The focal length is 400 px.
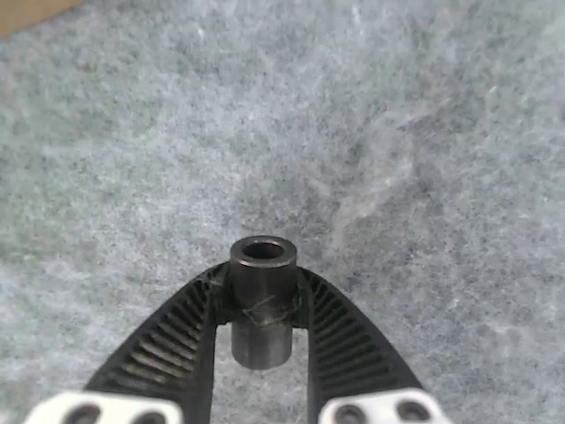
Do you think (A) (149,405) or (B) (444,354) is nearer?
(A) (149,405)

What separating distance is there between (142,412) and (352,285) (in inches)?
3.20

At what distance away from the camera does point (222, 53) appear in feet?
0.41

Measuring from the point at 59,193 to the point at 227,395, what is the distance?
0.09m

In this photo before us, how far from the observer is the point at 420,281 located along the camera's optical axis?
5.38 inches

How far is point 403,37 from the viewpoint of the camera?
0.413 ft

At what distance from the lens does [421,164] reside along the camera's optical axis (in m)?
0.13

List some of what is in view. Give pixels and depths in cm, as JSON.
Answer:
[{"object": "sleeve", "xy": [263, 304], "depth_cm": 10.8}]

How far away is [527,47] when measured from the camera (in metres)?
0.13

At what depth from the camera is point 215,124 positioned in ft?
0.42

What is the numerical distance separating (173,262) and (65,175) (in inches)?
1.77

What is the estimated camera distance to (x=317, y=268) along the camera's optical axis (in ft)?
0.45

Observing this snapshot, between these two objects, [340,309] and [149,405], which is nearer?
[149,405]

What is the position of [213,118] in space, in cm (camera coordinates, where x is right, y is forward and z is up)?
(-2.5, 12.9, 3.0)

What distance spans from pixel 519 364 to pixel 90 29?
182 millimetres

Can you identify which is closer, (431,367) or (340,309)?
(340,309)

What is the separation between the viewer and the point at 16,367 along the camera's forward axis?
0.14 metres

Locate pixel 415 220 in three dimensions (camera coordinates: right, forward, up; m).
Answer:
(0.042, 0.134, -0.003)
